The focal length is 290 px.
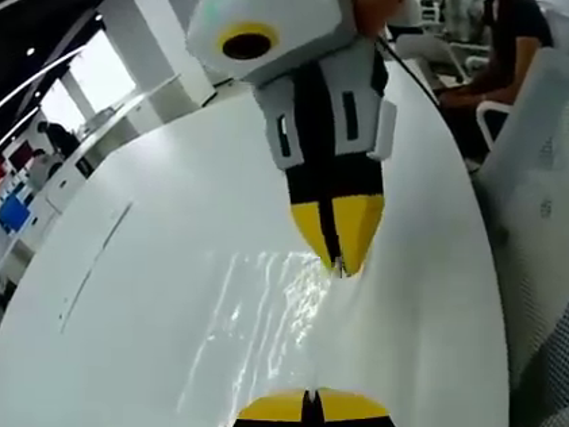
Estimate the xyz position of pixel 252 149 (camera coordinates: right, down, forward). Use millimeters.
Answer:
(-55, -108, 471)

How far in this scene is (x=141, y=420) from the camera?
19.2cm

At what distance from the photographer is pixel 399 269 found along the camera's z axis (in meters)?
0.214

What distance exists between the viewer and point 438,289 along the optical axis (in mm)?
188

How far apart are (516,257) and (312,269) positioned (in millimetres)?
181

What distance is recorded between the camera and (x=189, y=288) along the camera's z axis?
290 mm

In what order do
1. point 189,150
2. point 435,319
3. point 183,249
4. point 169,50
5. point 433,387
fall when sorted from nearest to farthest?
point 433,387, point 435,319, point 183,249, point 189,150, point 169,50

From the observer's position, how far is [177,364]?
0.226 metres

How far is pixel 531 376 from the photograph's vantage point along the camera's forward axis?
4.49 inches

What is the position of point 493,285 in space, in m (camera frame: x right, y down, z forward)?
(0.158, 0.049, 0.169)

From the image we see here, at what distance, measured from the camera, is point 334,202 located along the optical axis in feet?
0.508

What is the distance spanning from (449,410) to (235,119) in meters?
0.640

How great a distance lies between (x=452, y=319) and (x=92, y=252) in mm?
588

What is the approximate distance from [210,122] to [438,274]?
2.146ft

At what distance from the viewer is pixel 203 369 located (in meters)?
0.213

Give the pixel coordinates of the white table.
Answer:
(110, 380)

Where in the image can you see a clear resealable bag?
(261, 322)

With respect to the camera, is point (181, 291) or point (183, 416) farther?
point (181, 291)

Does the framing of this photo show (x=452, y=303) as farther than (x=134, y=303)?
No
